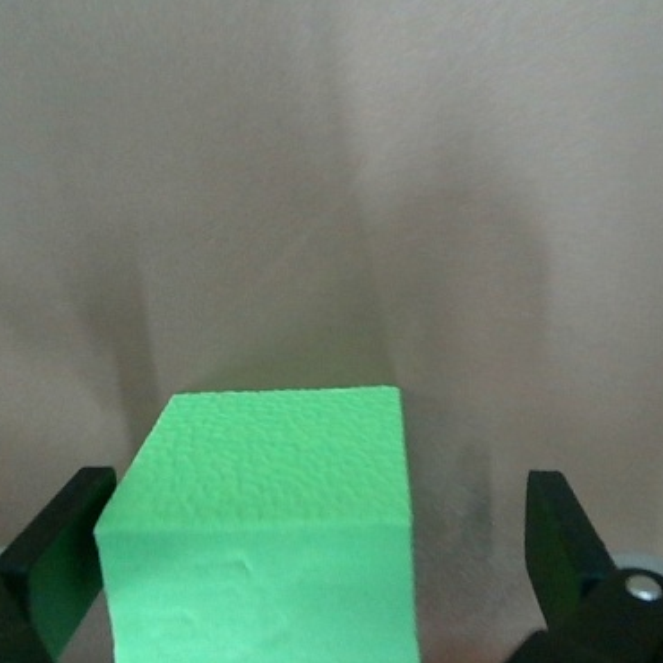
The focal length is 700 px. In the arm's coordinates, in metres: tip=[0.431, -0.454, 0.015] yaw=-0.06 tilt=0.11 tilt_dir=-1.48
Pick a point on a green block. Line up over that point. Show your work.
Green block: pixel (255, 531)
Where the gripper would land: (322, 510)
Error right in the picture ≈ -0.009 m
Error up in the picture ≈ 0.019 m (as if seen from straight overhead; perspective puts the point's pixel below the landing spot)
Picture right, in the arm's axes = (cos(yaw), sin(yaw)) = (cos(-0.06), sin(-0.06)) = (0.998, -0.060)
Picture up, in the arm's axes = (-sin(yaw), cos(yaw)) = (0.060, 0.998)
Move = error right × picture right + error up × picture up = -0.009 × (0.998, -0.060) + 0.019 × (0.060, 0.998) = (-0.008, 0.020) m
New position = tip + move = (0.431, -0.454) + (-0.008, 0.020) = (0.423, -0.434) m
Distance to move = √((-0.008)² + 0.020²) = 0.022 m
Lined up before the move (within 0.02 m)? 0.022 ≥ 0.02, so no
